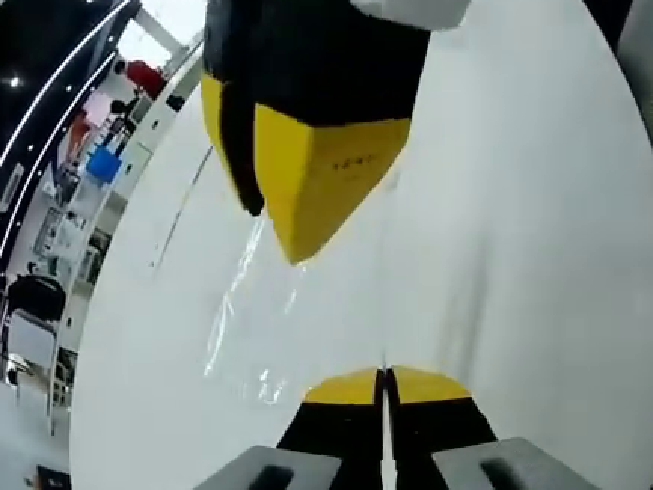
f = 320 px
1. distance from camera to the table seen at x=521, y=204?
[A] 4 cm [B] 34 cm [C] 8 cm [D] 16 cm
[D]
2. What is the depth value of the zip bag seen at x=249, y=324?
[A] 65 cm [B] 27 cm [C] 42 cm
[B]
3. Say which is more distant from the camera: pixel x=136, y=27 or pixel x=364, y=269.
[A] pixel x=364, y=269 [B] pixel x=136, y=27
[B]
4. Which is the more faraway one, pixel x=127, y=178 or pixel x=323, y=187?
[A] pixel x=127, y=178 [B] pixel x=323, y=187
[A]
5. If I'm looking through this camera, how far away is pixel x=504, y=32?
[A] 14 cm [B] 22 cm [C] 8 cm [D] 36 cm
[B]
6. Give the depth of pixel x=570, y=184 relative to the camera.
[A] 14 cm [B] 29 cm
[A]
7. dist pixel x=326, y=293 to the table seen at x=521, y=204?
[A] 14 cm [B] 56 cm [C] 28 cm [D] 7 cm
[A]
